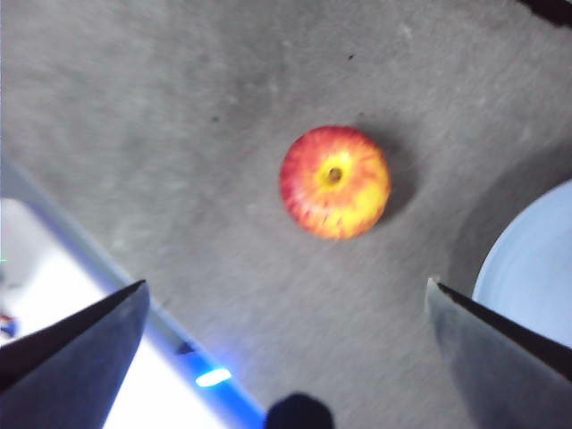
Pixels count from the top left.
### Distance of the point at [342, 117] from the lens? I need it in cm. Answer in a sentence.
The point at [342, 117] sits about 30.8 cm away.

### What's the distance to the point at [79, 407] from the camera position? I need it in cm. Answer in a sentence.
I'd say 9.2 cm.

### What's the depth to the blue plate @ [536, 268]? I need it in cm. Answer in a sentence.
Its depth is about 26.0 cm.

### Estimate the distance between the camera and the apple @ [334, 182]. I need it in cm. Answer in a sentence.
It's roughly 24.1 cm from the lens.

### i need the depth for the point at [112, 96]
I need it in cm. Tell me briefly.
About 36.8 cm.

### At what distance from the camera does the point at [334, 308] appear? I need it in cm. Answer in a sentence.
That's 29.5 cm.

